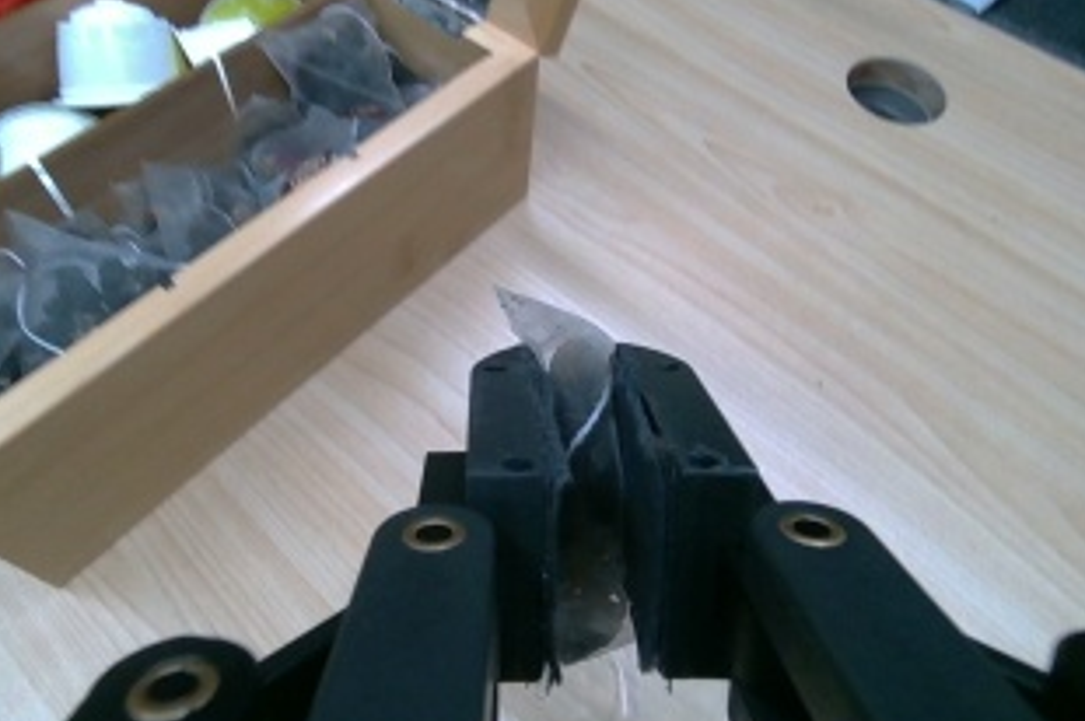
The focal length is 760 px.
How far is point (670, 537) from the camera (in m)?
0.078
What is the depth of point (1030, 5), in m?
1.472
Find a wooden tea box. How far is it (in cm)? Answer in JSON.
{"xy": [40, 477], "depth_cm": 20.3}
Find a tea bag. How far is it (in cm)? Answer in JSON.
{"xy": [596, 516], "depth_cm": 9.7}
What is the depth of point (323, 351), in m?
0.279
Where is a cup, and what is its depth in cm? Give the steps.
Position in the image: (117, 47)
Endpoints: (57, 52), (176, 52)
Span in pixels = 176 - 57 = 119 px
Real span ~ 4.1 cm
Depth = focal length * real span / span in pixels = 760 * 4.1 / 119 = 26.2 cm
